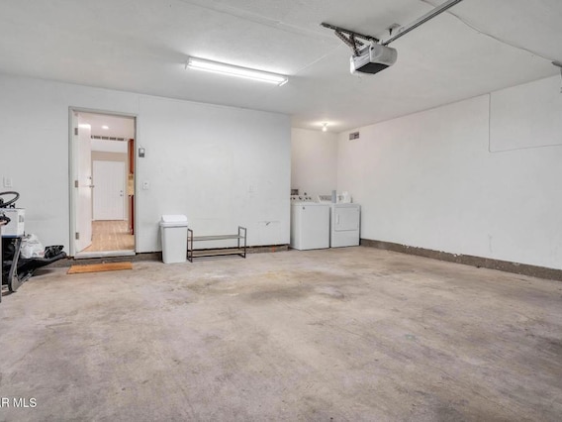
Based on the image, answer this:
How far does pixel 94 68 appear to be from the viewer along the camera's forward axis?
12.9 feet

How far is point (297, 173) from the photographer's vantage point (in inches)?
283

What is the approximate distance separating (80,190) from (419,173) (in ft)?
18.5

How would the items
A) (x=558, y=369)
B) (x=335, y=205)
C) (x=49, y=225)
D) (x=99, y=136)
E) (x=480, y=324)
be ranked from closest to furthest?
(x=558, y=369), (x=480, y=324), (x=49, y=225), (x=335, y=205), (x=99, y=136)

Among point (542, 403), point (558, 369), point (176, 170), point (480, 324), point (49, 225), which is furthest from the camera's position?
point (176, 170)

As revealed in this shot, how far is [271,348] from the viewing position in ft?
6.99

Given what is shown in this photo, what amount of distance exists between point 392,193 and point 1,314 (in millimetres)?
5931

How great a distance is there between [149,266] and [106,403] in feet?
10.5

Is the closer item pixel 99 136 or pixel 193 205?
pixel 193 205

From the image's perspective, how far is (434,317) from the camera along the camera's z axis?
2.70 m

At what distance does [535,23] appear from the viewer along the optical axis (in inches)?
109

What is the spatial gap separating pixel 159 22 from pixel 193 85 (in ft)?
5.43

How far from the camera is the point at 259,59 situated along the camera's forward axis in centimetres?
364

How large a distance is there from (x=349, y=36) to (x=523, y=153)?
3055mm

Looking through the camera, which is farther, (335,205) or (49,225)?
(335,205)

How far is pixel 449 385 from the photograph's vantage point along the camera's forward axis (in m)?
1.71

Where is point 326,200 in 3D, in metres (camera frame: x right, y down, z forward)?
(1.05, -0.24, 7.28)

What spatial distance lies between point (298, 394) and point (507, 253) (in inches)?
166

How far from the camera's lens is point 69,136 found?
449cm

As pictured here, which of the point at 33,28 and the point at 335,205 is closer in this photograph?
the point at 33,28

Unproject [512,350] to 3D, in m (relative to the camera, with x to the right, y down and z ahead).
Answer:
(1.56, 0.94, 2.12)

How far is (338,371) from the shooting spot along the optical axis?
1841mm

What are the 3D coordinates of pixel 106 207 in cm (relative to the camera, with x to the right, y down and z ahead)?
(-590, -12, 1065)
